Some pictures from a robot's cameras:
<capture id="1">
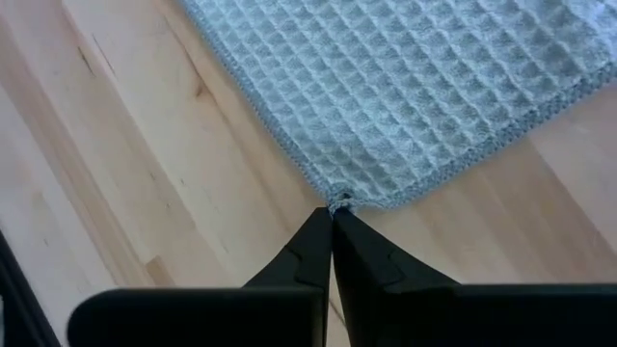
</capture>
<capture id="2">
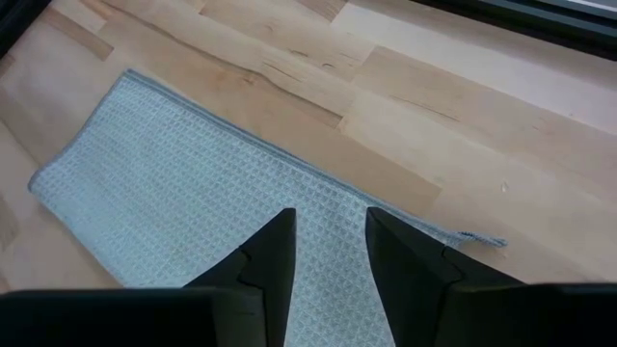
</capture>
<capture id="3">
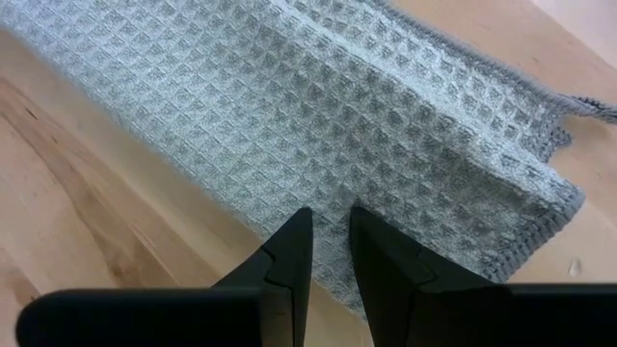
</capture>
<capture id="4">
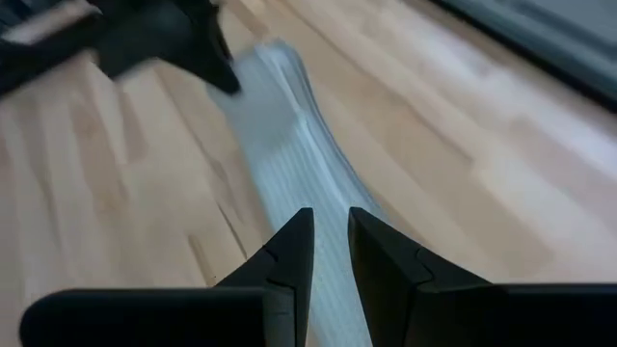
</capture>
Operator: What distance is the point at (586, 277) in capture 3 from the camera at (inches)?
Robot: 4.3 inches
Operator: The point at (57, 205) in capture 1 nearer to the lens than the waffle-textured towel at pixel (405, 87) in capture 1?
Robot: No
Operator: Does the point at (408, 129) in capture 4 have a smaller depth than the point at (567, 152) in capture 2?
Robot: No
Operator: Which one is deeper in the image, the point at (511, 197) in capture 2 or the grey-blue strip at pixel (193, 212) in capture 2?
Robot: The grey-blue strip at pixel (193, 212) in capture 2
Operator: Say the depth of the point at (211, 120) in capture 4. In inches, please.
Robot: 15.3 inches
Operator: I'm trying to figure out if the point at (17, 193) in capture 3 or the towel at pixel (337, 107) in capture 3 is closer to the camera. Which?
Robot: The towel at pixel (337, 107) in capture 3
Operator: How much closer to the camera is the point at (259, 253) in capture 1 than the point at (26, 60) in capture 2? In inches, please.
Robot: 12.2 inches
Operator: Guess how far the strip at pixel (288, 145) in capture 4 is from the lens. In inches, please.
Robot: 13.6 inches
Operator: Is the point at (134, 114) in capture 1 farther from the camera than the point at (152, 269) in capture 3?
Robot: Yes
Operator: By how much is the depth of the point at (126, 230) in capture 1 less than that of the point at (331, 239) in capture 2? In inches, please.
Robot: 2.8 inches
